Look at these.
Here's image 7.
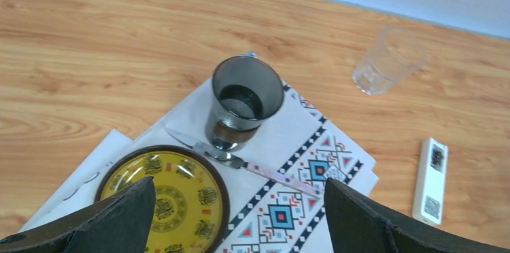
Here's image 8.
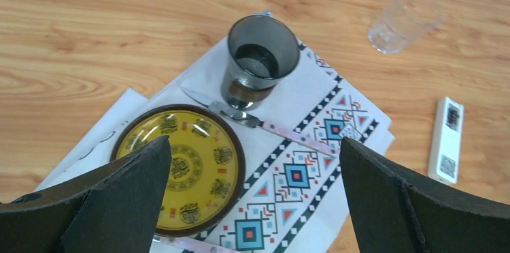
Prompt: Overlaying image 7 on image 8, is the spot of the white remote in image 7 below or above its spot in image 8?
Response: Below.

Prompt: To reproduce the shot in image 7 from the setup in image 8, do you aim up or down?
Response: Up.

